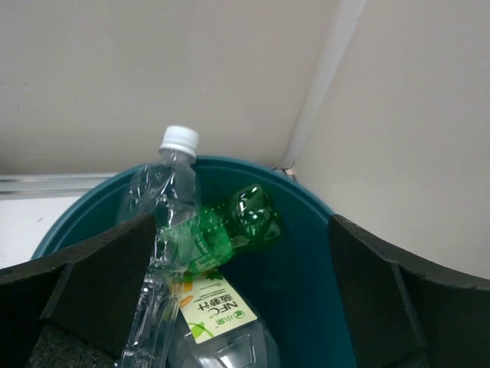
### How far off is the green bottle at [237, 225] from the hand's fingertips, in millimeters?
That's about 125 mm.

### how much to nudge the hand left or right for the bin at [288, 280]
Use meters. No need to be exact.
I'd say 0.05 m to the right.

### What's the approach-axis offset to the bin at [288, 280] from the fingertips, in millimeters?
Roughly 49 mm.

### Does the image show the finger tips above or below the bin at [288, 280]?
In the image, the finger tips are above the bin at [288, 280].

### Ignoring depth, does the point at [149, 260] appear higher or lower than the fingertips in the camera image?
The point at [149, 260] is lower in the camera image.

